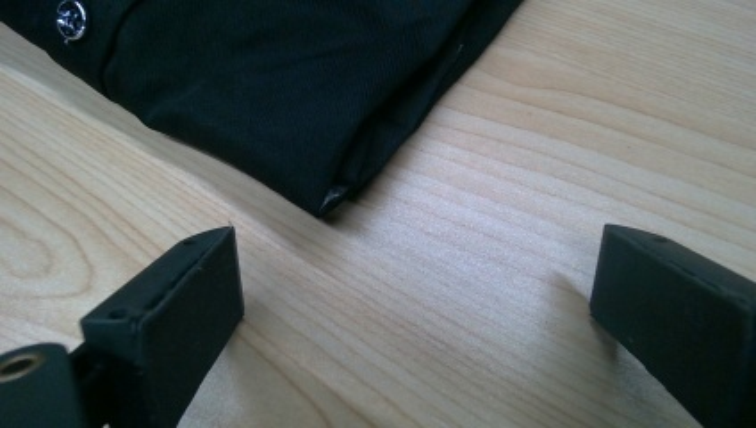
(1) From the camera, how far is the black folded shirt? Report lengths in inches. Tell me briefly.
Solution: About 4.2in from the camera.
